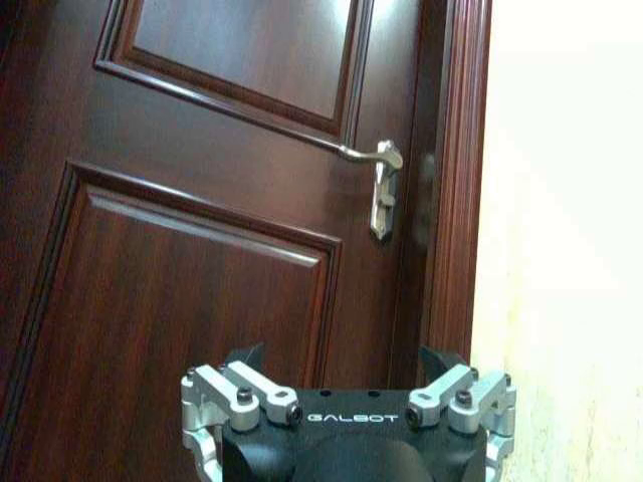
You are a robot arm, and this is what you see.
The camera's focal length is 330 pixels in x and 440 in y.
Operator: camera to the surface at [529, 105] distance pls
Robot: about 0.585 m
Operator: How far is the surface at [83, 112] from the surface at [529, 105]?
Robot: about 0.754 m
Operator: What depth does the camera see the surface at [165, 285] at?
Robot: about 0.506 m
Operator: distance from camera to the surface at [446, 287]?
Robot: about 0.486 m
Operator: Estimate the real-world distance between the surface at [458, 116] and the surface at [137, 393].
Robot: about 0.594 m
Operator: Give the 3D distance separating the surface at [446, 287] and the surface at [165, 285].
Robot: about 0.432 m
